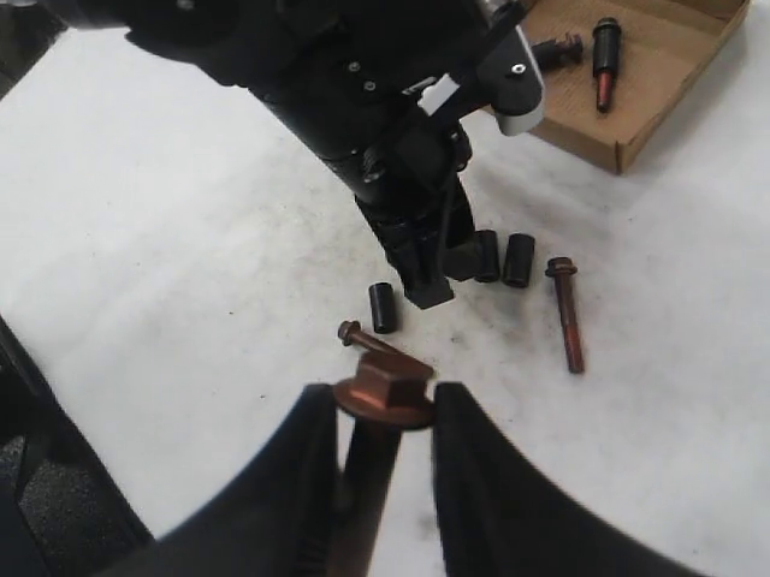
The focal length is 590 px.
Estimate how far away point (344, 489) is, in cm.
11.4
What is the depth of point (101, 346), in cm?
51.9
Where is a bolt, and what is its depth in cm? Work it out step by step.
Pixel: (562, 269)
Edge pixels: (560, 257), (568, 367)
Apparent span = sqrt((568 - 560)^2 + (367 - 257)^2) = 110 px
Actual span ≈ 7.2 cm
Depth = focal length * actual span / apparent span = 590 * 7.2 / 110 = 38.6 cm
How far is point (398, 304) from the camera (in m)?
0.435
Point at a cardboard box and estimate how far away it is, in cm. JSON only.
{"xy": [671, 36], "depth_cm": 43.8}
